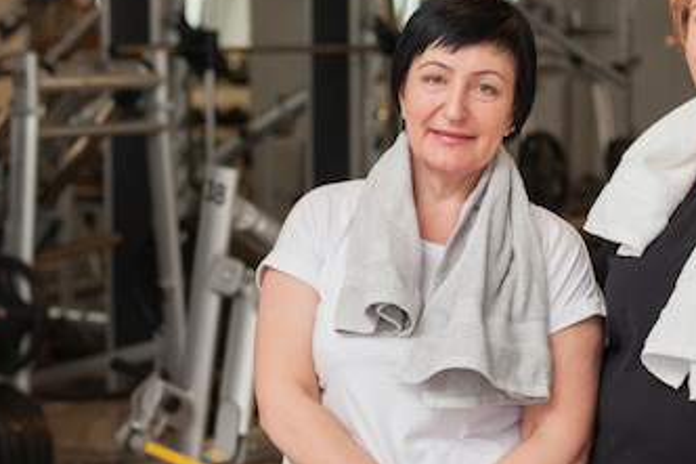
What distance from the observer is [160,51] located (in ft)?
18.4

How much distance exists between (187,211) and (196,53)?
0.74 metres

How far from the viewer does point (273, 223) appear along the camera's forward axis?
4101 millimetres

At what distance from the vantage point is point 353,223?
185cm

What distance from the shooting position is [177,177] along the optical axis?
6.34 metres

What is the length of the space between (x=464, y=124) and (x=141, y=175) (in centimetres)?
483

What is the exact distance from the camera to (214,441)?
3.96 meters

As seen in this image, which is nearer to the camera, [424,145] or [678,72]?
[424,145]

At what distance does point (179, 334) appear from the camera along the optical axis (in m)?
5.33

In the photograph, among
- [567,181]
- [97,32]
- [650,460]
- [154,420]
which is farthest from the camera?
[97,32]

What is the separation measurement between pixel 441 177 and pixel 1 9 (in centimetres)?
622

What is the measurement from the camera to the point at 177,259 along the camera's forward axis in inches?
209

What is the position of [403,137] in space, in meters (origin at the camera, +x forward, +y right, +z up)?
(1.91, 0.06, 0.10)

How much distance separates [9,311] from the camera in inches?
189

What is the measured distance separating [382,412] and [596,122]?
441 centimetres

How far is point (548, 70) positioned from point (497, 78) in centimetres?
441

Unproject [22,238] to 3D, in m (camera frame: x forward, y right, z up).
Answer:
(4.86, -0.89, -0.02)

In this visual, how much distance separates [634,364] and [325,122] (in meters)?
5.10

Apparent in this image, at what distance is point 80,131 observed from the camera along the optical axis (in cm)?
503

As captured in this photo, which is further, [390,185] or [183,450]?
[183,450]

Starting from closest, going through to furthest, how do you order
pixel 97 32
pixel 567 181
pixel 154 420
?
pixel 154 420
pixel 567 181
pixel 97 32

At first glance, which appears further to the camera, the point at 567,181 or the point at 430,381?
the point at 567,181

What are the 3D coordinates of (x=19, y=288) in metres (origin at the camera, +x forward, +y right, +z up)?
(4.79, -0.89, -0.15)
